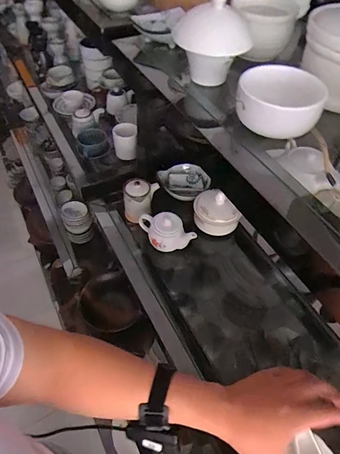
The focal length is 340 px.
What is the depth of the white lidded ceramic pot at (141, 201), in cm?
75.6
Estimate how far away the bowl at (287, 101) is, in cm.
40.6
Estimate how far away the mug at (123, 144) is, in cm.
89.3
